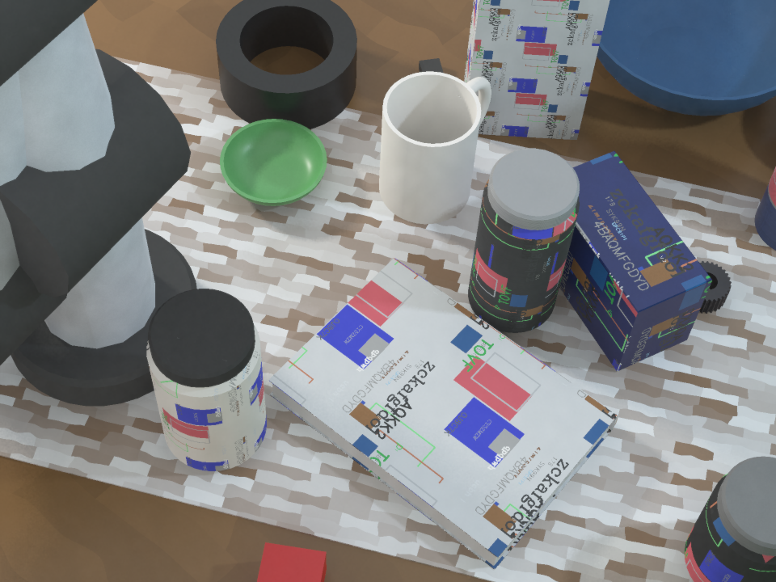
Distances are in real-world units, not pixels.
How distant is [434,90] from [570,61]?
10.7cm

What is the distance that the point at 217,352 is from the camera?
852 millimetres

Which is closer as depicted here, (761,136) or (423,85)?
(423,85)

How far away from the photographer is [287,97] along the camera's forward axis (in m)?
1.085

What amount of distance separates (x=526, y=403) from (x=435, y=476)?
87mm

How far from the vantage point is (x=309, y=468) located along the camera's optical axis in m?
0.957

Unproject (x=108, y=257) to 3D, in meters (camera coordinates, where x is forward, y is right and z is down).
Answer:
(0.884, -0.180, -0.022)

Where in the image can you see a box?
(629, 267)

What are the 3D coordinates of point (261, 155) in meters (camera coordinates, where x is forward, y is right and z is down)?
(1.101, -0.102, -0.109)

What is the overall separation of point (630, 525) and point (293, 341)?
0.276 metres

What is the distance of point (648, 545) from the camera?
93.4 centimetres

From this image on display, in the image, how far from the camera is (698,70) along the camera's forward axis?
3.839 feet

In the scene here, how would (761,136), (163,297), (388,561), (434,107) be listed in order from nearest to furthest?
(388,561)
(163,297)
(434,107)
(761,136)

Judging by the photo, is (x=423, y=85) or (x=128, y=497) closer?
(x=128, y=497)

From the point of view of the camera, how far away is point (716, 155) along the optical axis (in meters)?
1.125

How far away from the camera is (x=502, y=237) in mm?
925

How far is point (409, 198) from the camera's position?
1.051 meters

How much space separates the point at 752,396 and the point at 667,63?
32.3cm
